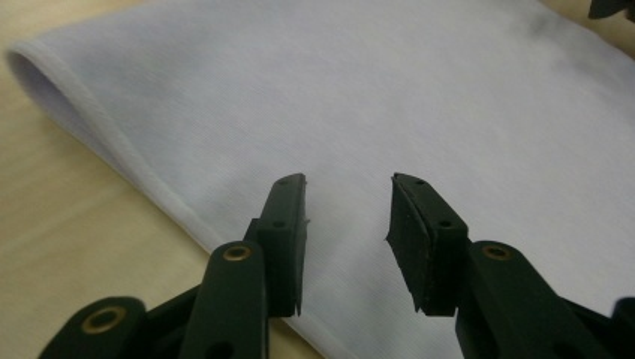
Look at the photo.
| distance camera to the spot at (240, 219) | 4.5 inches |
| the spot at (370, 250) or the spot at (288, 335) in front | the spot at (288, 335) |
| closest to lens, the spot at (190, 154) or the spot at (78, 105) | the spot at (78, 105) |
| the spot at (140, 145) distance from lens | 5.1 inches |
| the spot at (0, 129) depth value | 4.8 inches |
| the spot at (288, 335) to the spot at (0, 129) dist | 5.2 inches |
